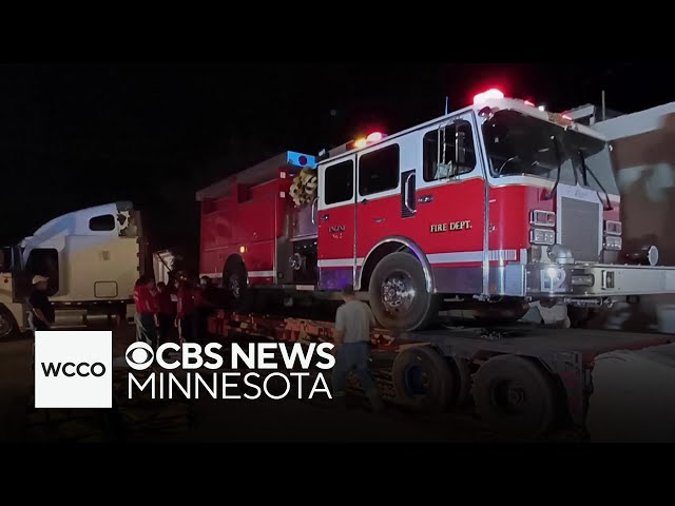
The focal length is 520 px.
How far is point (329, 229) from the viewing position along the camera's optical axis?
6883mm

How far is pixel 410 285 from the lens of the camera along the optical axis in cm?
560

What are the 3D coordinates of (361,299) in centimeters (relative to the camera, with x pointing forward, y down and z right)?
(662, 59, 30)

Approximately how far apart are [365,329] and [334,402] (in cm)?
98

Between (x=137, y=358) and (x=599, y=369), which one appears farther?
(x=137, y=358)

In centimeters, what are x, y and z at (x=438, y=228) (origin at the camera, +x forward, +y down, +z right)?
(530, -25, 102)

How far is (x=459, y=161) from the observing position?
493cm

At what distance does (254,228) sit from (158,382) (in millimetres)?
2875

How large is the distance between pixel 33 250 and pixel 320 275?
24.0ft

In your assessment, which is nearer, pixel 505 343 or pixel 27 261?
pixel 505 343

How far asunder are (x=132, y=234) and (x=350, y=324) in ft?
25.1

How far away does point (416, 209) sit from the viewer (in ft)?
18.2

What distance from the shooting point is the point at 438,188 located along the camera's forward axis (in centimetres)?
531

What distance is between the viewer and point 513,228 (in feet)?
15.4

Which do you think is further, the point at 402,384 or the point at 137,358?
the point at 137,358

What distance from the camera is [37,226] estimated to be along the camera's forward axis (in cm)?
2061

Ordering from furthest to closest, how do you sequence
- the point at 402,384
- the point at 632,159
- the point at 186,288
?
1. the point at 186,288
2. the point at 632,159
3. the point at 402,384

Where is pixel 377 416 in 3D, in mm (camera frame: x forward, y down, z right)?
(5457, 1707, 412)

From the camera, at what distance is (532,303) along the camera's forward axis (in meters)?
6.02

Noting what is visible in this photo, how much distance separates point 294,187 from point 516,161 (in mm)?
3748

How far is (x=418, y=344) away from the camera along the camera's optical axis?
18.2 feet

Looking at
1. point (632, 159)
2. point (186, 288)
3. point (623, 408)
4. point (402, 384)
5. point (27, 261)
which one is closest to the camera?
point (623, 408)

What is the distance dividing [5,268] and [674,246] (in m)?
12.2
